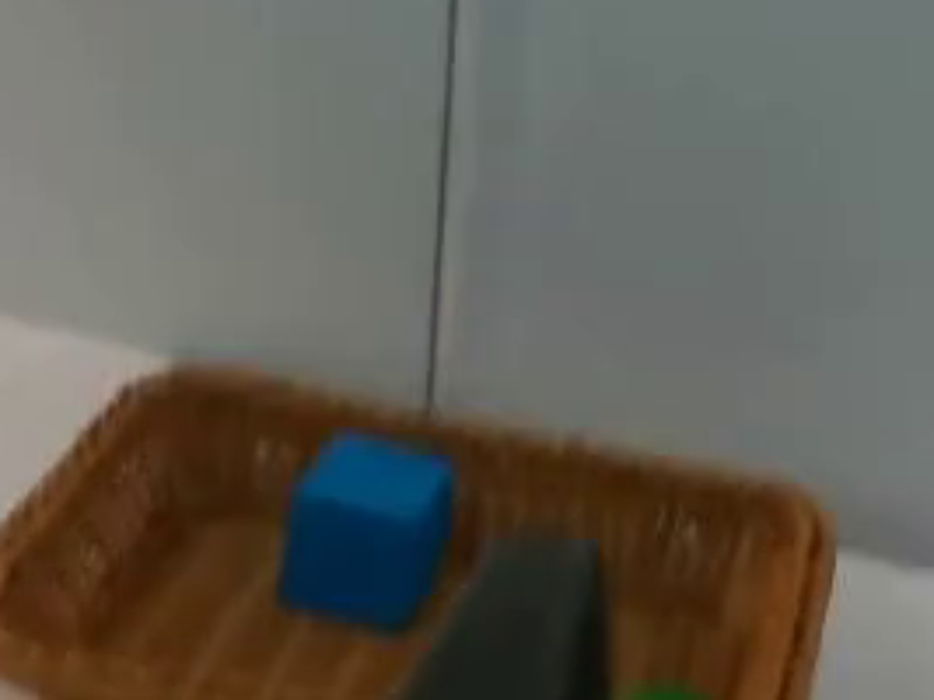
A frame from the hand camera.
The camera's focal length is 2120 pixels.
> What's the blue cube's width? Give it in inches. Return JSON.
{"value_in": 2.4}
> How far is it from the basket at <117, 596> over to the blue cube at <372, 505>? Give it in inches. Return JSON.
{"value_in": 4.4}
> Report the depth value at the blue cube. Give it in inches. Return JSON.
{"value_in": 31.9}
